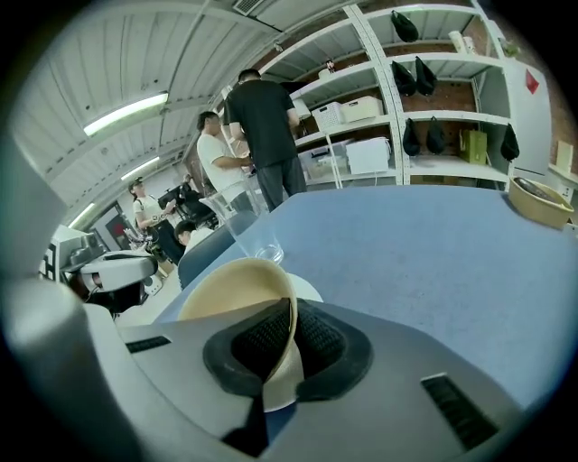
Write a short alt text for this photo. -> A robotic gripper holds the rim of a cream-coloured bowl at a blue table, with people and white shelves in the background.
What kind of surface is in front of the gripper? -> A blue tabletop
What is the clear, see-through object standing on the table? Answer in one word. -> Cup
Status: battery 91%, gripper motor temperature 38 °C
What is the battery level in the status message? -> The battery level is 91%.
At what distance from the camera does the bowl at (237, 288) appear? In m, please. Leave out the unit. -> 0.13
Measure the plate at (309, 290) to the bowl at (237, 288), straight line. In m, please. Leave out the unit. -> 0.08
